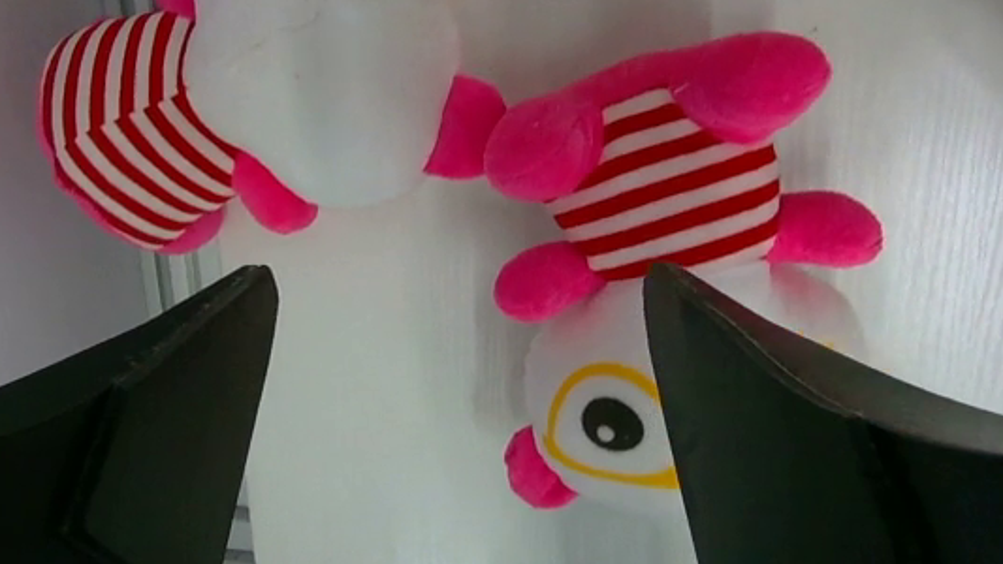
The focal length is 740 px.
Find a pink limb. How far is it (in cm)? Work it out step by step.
Position in the image: (825, 226)
Endpoints: (823, 266), (830, 193)
Apparent size = √((830 − 823)² + (266 − 193)²) = 73 px
Physical size ≈ 2.5 cm
Depth = focal length × physical size ÷ apparent size = 740 × 2.5 ÷ 73 = 25.3 cm
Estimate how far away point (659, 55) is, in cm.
26.6
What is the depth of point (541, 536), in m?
0.364
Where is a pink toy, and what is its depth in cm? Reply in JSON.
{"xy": [151, 126], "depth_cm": 27.8}
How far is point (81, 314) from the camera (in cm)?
37.9
